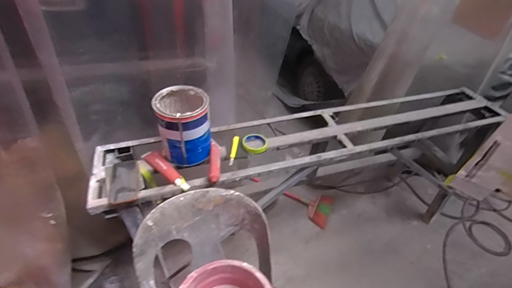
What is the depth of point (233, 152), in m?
0.959
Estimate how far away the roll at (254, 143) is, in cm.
100.0
